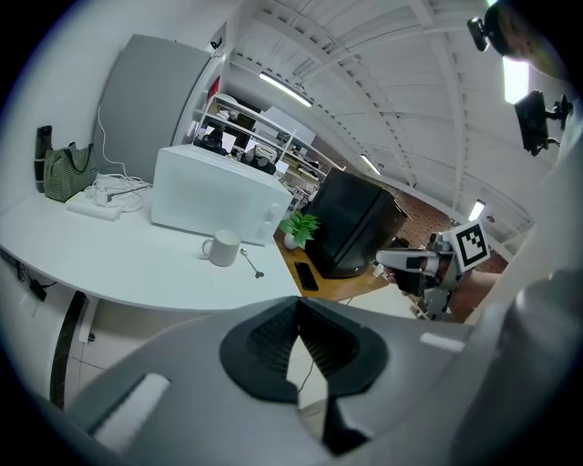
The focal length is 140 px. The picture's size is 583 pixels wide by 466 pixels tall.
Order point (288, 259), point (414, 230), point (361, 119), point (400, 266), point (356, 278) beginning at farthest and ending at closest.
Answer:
point (414, 230), point (361, 119), point (356, 278), point (288, 259), point (400, 266)

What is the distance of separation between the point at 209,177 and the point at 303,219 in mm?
478

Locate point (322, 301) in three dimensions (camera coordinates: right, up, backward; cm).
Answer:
(2.2, -5.3, -9.7)

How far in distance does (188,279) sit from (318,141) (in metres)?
5.541

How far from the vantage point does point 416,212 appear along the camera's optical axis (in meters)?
3.615

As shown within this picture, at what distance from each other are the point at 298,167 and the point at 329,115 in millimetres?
1724

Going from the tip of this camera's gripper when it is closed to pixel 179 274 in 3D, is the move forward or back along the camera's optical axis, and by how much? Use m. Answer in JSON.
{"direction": "forward", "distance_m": 0.180}

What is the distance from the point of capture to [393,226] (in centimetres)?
64.1

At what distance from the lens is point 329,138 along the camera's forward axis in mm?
3719

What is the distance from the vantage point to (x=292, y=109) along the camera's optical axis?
2.927 meters

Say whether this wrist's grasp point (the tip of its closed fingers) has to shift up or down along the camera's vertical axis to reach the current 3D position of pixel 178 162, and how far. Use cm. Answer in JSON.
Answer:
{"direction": "up", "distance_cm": 24.6}

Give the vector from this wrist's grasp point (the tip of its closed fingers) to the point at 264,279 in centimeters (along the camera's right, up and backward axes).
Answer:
(-10.5, -10.5, -32.6)

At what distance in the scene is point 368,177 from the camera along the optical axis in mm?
5042

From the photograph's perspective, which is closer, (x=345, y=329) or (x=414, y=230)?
(x=345, y=329)

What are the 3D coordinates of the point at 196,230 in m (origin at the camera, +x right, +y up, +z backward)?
(-0.342, 0.005, -0.425)

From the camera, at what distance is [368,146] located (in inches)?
137.51

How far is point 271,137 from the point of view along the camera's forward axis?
3.814m

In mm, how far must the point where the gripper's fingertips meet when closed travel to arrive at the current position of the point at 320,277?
573

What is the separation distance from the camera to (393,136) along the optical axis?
2.254 meters

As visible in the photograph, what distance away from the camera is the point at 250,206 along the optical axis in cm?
45.6

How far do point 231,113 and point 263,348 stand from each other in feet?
14.244

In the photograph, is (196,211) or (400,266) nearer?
(400,266)

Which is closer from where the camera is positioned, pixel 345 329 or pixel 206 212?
pixel 345 329

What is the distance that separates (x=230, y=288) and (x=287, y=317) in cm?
31.9

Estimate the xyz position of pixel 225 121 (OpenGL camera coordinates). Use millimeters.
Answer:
(-1467, 2374, -2301)

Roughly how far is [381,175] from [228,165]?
5.789 meters

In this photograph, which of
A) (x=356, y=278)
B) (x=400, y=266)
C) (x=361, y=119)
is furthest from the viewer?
(x=361, y=119)
